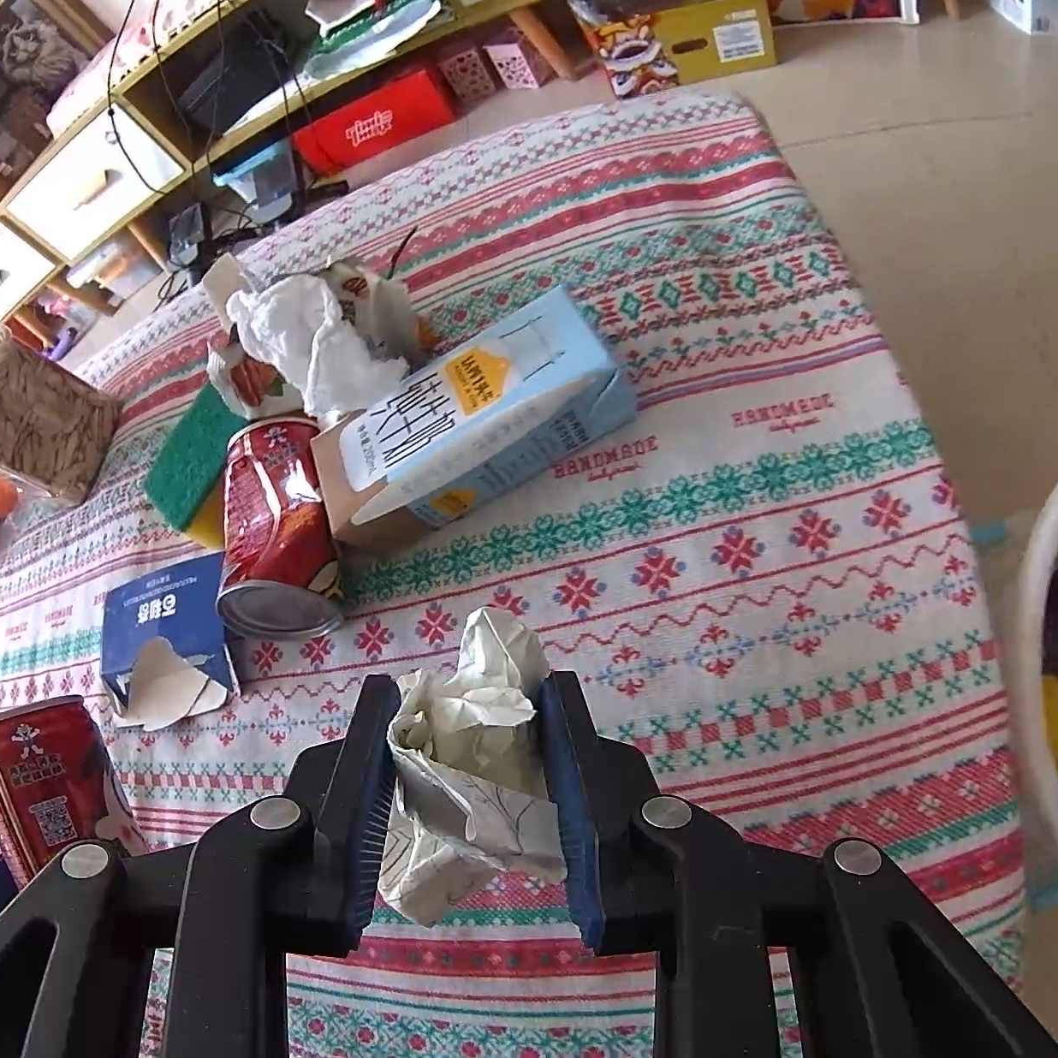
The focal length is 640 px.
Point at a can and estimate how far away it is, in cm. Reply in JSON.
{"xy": [282, 573], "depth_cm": 22.7}
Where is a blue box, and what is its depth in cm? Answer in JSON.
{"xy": [172, 603], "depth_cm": 27.8}
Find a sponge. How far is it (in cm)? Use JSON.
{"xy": [187, 468], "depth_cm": 29.9}
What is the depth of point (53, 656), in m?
0.34
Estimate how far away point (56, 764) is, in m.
0.16
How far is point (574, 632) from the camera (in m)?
0.22
